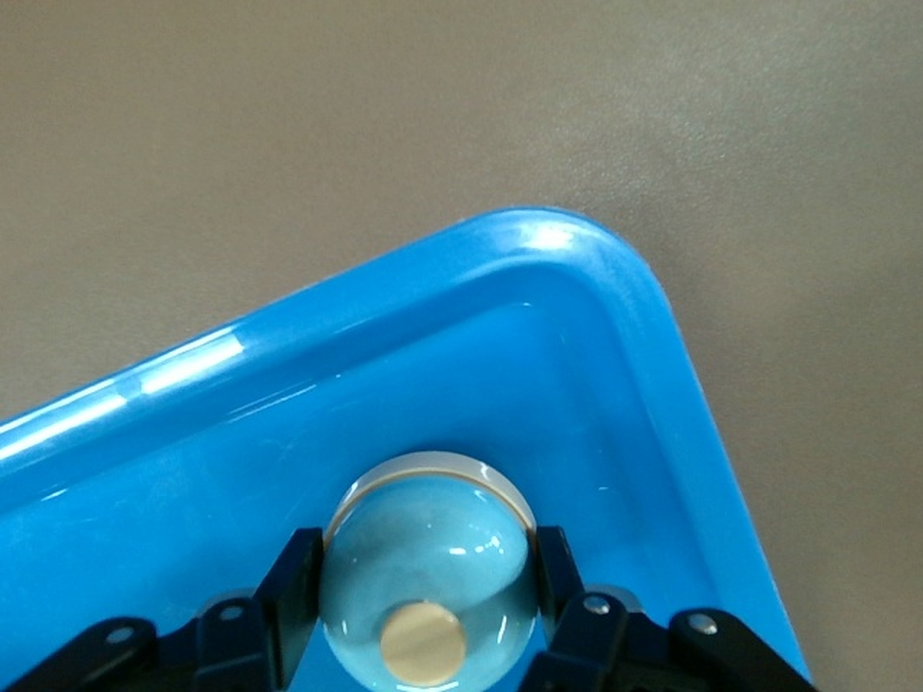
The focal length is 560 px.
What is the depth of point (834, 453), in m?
0.171
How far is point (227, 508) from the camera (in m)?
0.176
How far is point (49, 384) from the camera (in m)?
0.177
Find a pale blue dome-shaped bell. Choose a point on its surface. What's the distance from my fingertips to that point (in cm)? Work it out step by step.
Where the fingertips would meet: pixel (427, 551), depth ≈ 16.4 cm
Pale blue dome-shaped bell: pixel (427, 580), depth ≈ 12.9 cm
Forward = object depth - fingertip depth = 12.9 - 16.4 = -3.5 cm
Right of the fingertips ≈ 0.2 cm
Down from the fingertips ≈ -0.6 cm
Straight-line distance = sqrt(forward^2 + right^2 + down^2) = sqrt((-3.5)^2 + 0.2^2 + (-0.6)^2) = 3.6 cm
